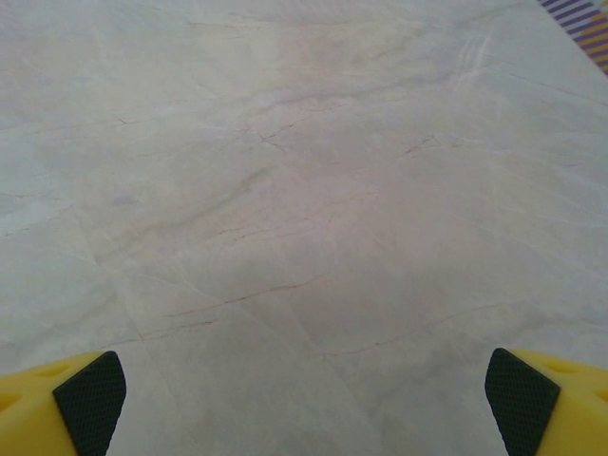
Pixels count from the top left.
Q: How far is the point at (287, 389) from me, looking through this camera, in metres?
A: 0.147
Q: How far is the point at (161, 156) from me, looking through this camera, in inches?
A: 8.3
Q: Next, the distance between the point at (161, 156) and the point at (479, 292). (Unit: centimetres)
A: 17.9
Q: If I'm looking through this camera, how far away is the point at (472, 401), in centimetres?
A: 14.5
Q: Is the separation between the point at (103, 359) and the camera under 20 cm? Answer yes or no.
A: yes
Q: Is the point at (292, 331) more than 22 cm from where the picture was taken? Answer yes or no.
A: no
